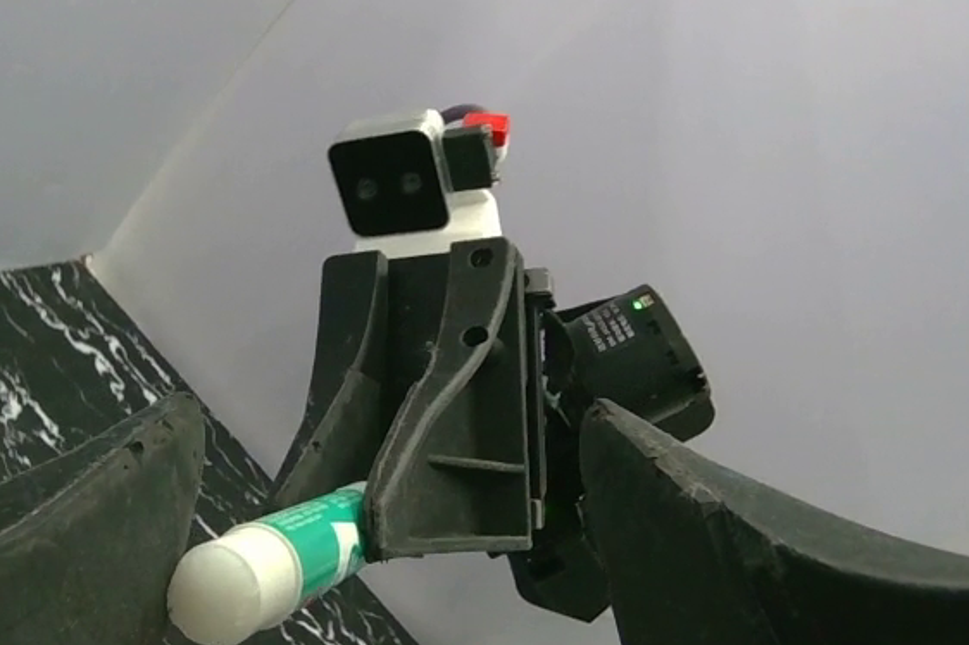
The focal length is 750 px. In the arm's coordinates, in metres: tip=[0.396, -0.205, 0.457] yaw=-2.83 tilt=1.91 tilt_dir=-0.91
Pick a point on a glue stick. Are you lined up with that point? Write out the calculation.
Glue stick: pixel (264, 569)
Spot straight below the gripper: (290, 494)
Gap right in the image ≈ -0.004 m
Gap up in the image ≈ -0.029 m
Image right, in the arm's axes = (cos(yaw), sin(yaw)) = (cos(-2.83), sin(-2.83)) = (-0.952, -0.307)
Image up, in the arm's axes = (-sin(yaw), cos(yaw)) = (0.307, -0.952)
Move = gap right * image right + gap up * image up = -0.004 * (-0.952, -0.307) + (-0.029) * (0.307, -0.952) = (-0.005, 0.029) m
New position = tip + move = (0.396, -0.205) + (-0.005, 0.029) = (0.391, -0.176) m
Distance to move = sqrt((-0.005)^2 + 0.029^2) = 0.029 m
Lined up (within 0.02 m)? 0.029 >= 0.02, so no
